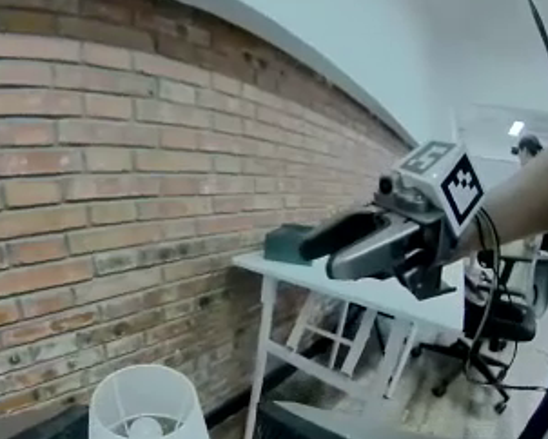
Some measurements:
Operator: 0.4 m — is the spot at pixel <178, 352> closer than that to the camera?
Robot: No
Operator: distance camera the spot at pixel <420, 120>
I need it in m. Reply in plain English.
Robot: Relative to the camera, the spot at pixel <420, 120> sits at a depth of 2.449 m.
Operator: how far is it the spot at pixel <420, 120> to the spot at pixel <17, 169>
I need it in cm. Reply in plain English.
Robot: Between the spot at pixel <420, 120> and the spot at pixel <17, 169>, the distance is 282.1 cm.
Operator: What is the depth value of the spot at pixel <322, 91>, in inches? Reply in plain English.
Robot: The range from the camera to the spot at pixel <322, 91> is 49.6 in.
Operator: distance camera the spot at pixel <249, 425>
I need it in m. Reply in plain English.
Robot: Along the camera's viewing axis, the spot at pixel <249, 425> is 0.852 m out.
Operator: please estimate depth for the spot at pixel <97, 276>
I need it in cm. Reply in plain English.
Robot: From the viewpoint of this photo, the spot at pixel <97, 276> is 52.0 cm away.
